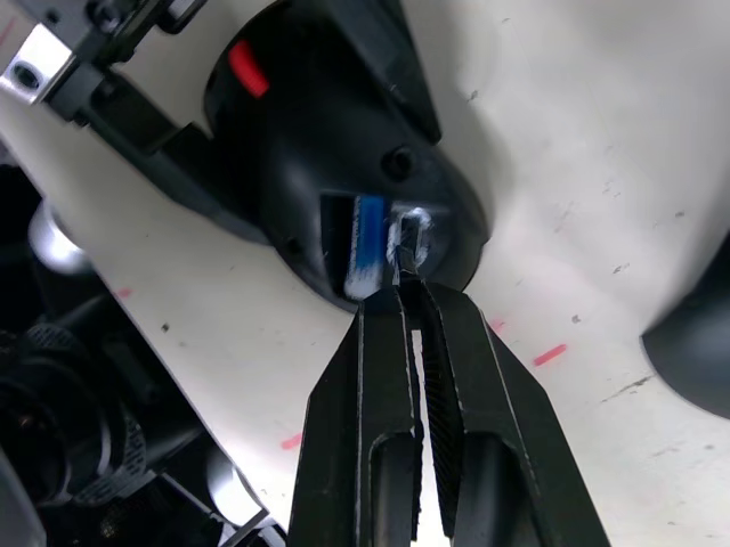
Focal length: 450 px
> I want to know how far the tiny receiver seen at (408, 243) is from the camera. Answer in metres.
Around 0.128 m.
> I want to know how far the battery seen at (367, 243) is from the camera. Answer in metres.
Around 0.128 m.
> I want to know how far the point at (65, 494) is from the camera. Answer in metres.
Around 0.281 m.
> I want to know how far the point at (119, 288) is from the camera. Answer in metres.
Around 0.196 m.
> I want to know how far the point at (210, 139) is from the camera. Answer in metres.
Around 0.144 m.
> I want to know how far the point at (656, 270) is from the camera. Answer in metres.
Around 0.129 m.
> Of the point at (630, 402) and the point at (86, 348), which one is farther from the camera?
The point at (86, 348), by depth.
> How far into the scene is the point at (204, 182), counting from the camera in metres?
About 0.131 m.
